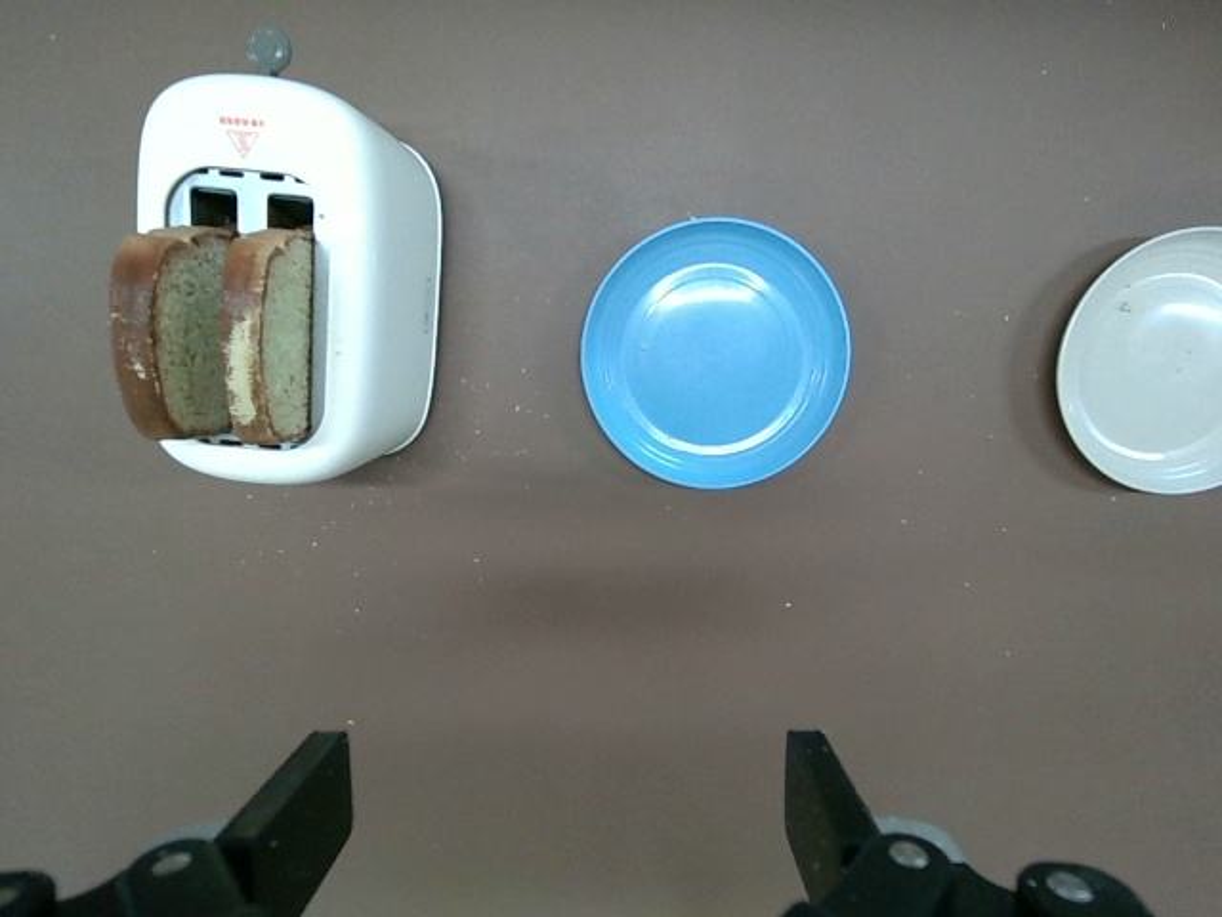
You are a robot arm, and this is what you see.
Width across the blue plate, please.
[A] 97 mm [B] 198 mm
B
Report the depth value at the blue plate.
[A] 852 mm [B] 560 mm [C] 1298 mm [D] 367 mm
B
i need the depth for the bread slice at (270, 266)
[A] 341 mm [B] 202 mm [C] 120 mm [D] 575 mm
A
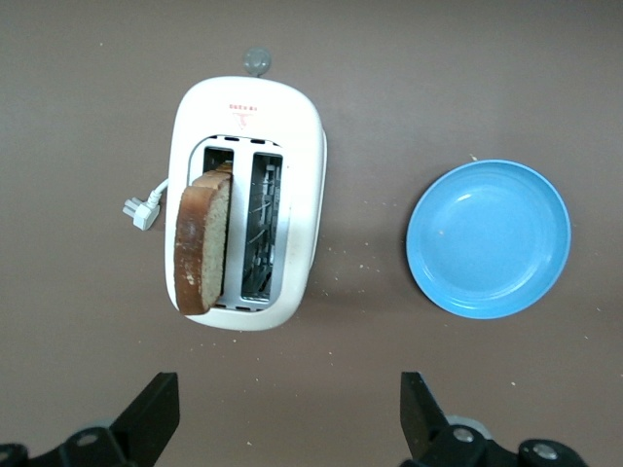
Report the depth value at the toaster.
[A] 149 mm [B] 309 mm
B
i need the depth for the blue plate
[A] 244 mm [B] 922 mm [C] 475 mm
C
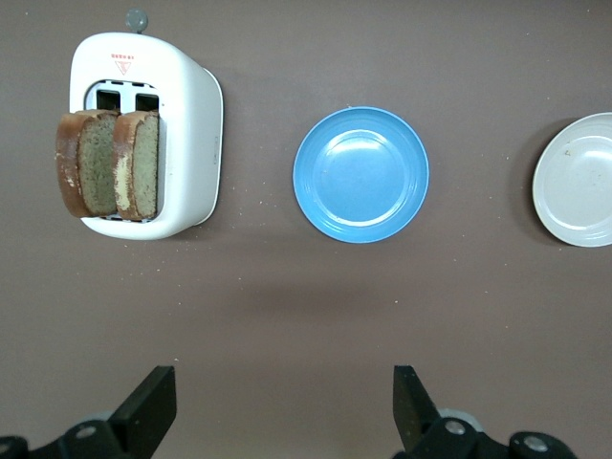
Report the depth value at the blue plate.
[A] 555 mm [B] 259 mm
A
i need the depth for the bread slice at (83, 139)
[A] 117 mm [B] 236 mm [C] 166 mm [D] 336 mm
D
